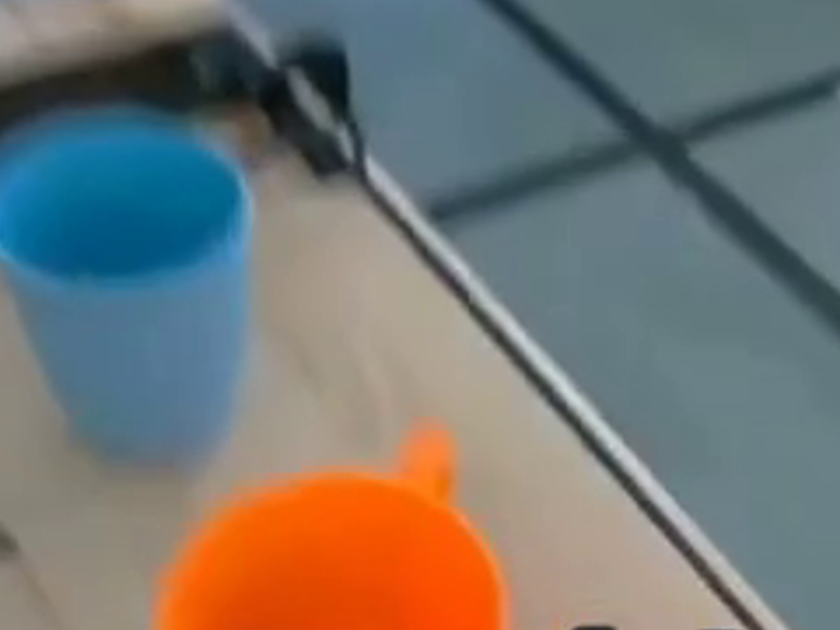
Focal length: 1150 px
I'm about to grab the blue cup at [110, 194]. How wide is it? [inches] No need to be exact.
About 3 in across.
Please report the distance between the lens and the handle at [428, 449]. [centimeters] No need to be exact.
The camera is 33 cm from the handle at [428, 449].
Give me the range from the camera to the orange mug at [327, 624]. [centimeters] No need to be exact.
It's 35 cm away.
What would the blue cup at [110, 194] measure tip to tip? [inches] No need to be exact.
I'd say 5 in.
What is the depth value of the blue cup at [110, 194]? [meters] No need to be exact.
I'd say 0.37 m.
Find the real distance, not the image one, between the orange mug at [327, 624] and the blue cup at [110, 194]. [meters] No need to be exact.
About 0.16 m, straight-line.
